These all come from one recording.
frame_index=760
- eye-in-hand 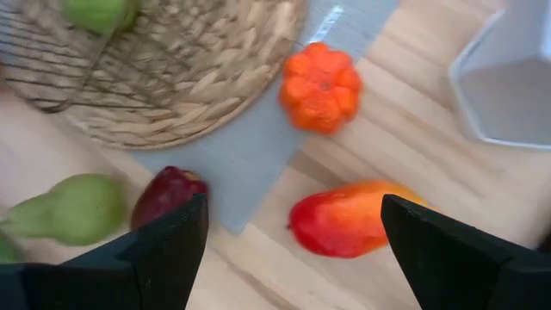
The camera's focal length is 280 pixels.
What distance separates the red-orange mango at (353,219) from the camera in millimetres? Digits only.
228
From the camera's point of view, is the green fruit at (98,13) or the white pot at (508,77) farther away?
green fruit
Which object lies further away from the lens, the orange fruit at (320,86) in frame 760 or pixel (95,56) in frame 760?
pixel (95,56) in frame 760
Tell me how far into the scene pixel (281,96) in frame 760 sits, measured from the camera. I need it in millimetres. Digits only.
249
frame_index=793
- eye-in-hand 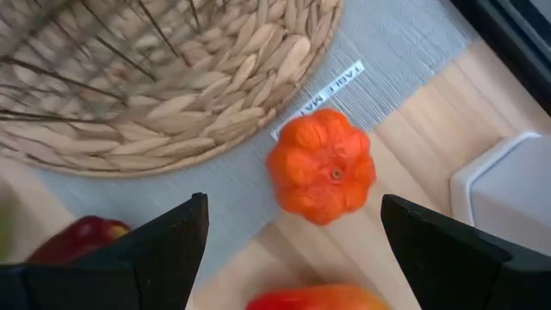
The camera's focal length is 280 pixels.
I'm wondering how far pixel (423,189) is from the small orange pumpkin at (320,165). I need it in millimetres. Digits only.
122
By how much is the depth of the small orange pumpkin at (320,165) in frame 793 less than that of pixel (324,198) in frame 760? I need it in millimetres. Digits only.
70
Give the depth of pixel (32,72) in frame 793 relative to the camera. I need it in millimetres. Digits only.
213
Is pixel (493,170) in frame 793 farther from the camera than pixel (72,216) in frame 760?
no
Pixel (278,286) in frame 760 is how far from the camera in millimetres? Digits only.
287
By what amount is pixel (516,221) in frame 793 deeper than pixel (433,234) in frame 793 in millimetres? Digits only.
98
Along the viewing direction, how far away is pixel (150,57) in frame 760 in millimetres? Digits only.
311
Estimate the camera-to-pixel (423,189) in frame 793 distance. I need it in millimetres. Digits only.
241
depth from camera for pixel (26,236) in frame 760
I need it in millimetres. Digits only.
241
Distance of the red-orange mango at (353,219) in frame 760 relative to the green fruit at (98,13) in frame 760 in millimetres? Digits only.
301
